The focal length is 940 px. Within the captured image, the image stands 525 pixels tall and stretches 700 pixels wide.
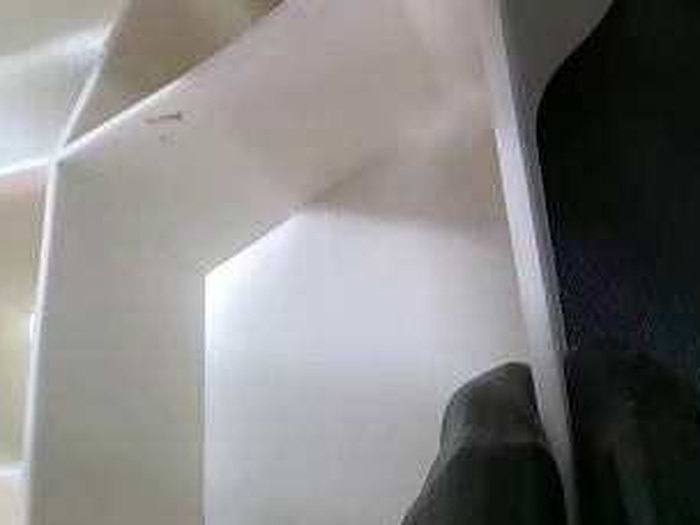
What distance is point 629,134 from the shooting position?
135 mm

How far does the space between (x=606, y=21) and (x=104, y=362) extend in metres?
0.089

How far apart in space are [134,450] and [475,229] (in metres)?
0.056

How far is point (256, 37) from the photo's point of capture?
12.7 cm

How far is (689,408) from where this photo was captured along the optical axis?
0.074 m

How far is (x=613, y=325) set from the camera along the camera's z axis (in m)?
0.125

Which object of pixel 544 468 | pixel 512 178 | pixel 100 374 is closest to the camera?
pixel 544 468

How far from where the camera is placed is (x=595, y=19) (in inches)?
5.43

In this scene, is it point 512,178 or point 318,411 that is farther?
point 318,411

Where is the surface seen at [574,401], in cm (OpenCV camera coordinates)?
(1.9, 1.2, 7.7)

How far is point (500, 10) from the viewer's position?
0.112m

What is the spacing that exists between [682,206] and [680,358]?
0.074ft

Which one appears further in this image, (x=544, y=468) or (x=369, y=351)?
(x=369, y=351)

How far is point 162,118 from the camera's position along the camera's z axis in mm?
132

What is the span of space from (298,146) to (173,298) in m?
0.029

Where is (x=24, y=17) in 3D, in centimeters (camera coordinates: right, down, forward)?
(-6.1, -4.6, 19.0)

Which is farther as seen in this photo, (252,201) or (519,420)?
(252,201)

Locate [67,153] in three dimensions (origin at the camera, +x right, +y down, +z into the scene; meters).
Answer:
(-0.038, -0.015, 0.133)

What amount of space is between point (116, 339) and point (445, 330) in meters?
0.045

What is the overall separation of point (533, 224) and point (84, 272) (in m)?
0.065

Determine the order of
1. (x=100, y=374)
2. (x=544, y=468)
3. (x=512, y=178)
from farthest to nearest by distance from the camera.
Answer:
(x=100, y=374) → (x=512, y=178) → (x=544, y=468)

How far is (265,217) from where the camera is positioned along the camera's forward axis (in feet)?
0.485

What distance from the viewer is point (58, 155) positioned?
13.3cm
